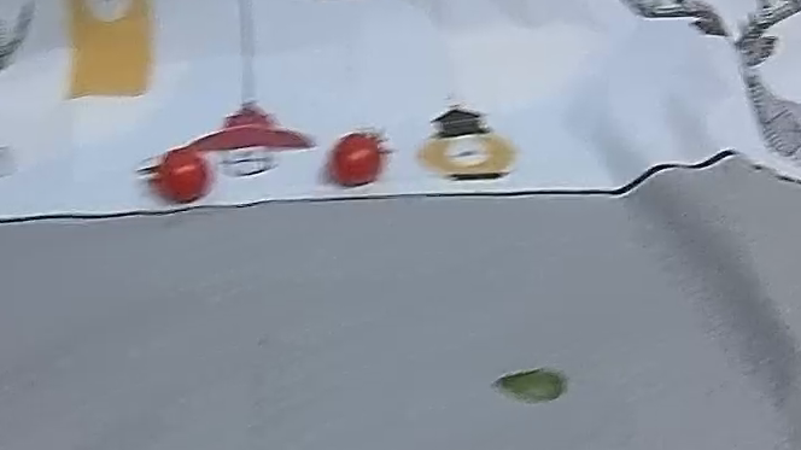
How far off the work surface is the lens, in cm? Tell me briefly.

The camera is 30.3cm above the work surface.

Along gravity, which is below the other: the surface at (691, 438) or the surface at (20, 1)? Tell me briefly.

The one that's lower is the surface at (691, 438).

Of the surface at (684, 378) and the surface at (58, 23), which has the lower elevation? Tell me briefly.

Of the surface at (684, 378) and the surface at (58, 23), the surface at (684, 378) is lower.

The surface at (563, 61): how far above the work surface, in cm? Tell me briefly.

Relative to the work surface, the height of the surface at (563, 61) is 1.6cm.

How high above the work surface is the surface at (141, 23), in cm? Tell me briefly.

The surface at (141, 23) is 4.1cm above the work surface.

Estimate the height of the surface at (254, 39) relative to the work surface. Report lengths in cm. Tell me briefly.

The surface at (254, 39) is 2.7cm above the work surface.

